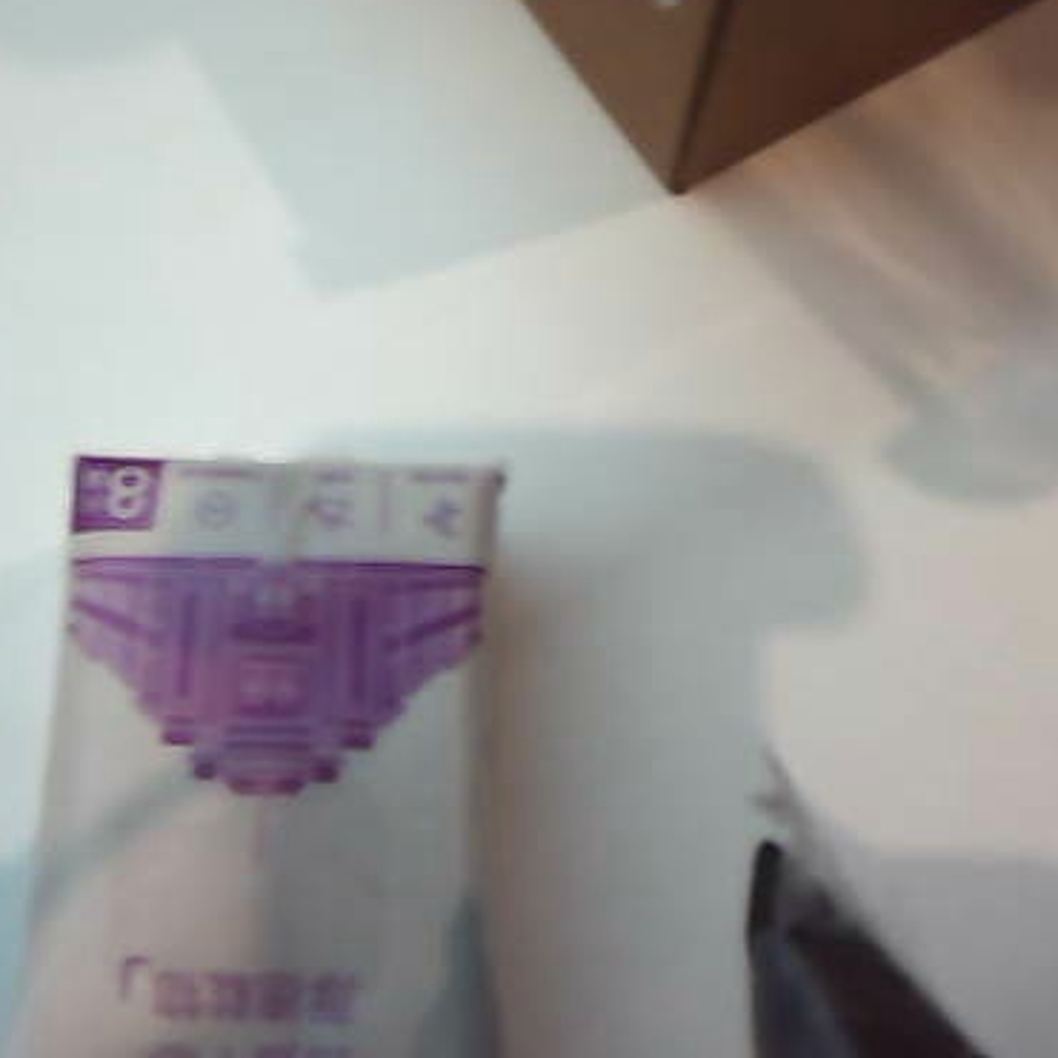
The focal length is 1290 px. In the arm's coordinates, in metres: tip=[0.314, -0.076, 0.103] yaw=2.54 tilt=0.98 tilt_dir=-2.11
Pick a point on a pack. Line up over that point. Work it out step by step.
Pack: pixel (278, 747)
Spot straight below the gripper: (344, 935)
Error right in the picture ≈ -0.007 m
Error up in the picture ≈ 0.018 m
Picture right, in the arm's axes = (cos(yaw), sin(yaw)) = (cos(2.54), sin(2.54)) = (-0.824, 0.566)
Picture up, in the arm's axes = (-sin(yaw), cos(yaw)) = (-0.566, -0.824)
Move = error right × picture right + error up × picture up = -0.007 × (-0.824, 0.566) + 0.018 × (-0.566, -0.824) = (-0.004, -0.019) m
Goal = tip + move = (0.314, -0.076) + (-0.004, -0.019) = (0.310, -0.095) m
Distance to move = √((-0.004)² + (-0.019)²) = 0.019 m
Lined up to begin with (within 0.02 m)? 0.019 < 0.02, so yes
